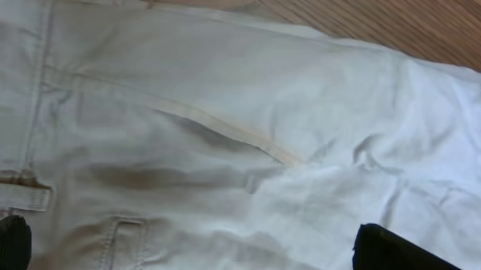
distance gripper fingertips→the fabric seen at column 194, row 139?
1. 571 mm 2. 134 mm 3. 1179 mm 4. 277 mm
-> 2
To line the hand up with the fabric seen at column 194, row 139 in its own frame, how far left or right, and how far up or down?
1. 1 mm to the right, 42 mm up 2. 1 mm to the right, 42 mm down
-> 2
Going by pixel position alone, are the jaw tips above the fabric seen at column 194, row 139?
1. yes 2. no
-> 2
